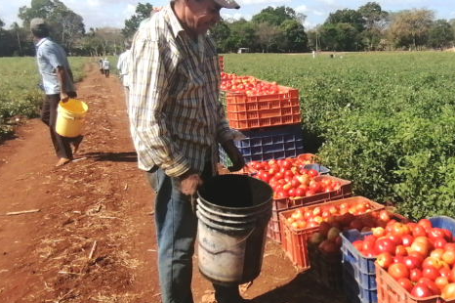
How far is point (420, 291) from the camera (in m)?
2.855
